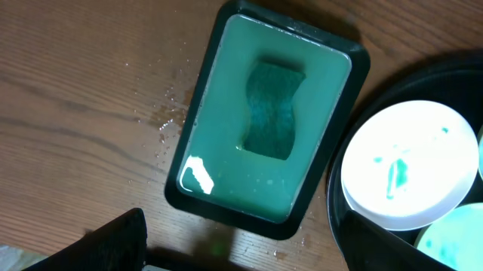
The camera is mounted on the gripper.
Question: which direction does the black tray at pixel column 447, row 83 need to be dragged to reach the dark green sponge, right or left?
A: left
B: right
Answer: A

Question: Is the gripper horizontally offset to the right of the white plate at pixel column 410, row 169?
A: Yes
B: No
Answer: B

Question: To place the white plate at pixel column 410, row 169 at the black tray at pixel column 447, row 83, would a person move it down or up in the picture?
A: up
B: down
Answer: A

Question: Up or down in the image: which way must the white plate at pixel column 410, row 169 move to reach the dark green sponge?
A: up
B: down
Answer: A

